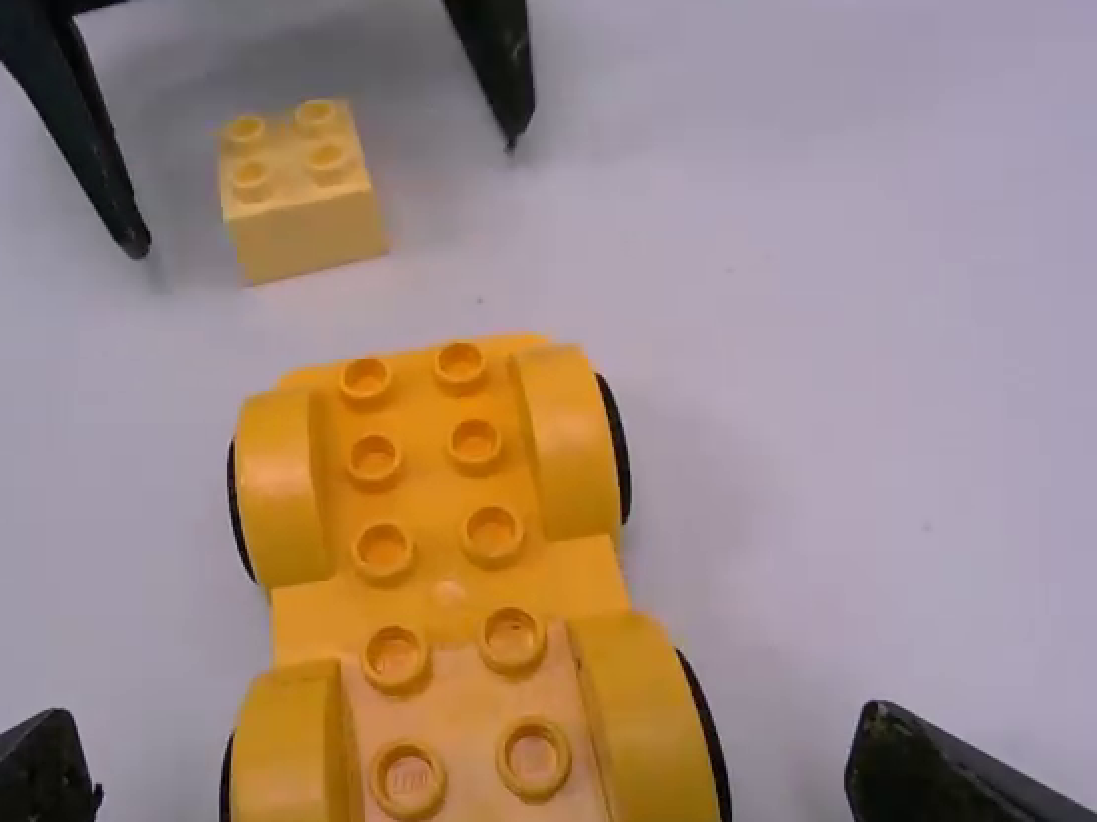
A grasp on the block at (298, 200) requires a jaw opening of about 3.2 cm.
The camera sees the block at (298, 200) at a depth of 16.4 cm.
